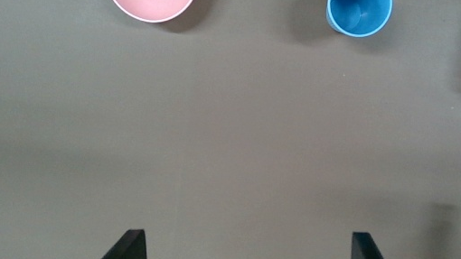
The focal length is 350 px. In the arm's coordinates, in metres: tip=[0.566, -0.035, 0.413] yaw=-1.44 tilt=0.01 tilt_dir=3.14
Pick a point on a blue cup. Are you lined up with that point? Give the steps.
Blue cup: pixel (360, 2)
Where the gripper would land: (266, 116)
Offset right in the picture ≈ 0.144 m
Offset up in the picture ≈ 0.177 m
Picture right, in the arm's axes = (cos(yaw), sin(yaw)) = (cos(-1.44), sin(-1.44)) = (0.130, -0.991)
Picture up, in the arm's axes = (-sin(yaw), cos(yaw)) = (0.991, 0.130)
Move = offset right * picture right + offset up * picture up = 0.144 * (0.130, -0.991) + 0.177 * (0.991, 0.130) = (0.194, -0.120) m
Goal = tip + move = (0.566, -0.035) + (0.194, -0.120) = (0.760, -0.155) m
Length of the move = sqrt(0.194^2 + (-0.120)^2) = 0.228 m
Lined up (within 0.02 m)? 0.228 >= 0.02, so no
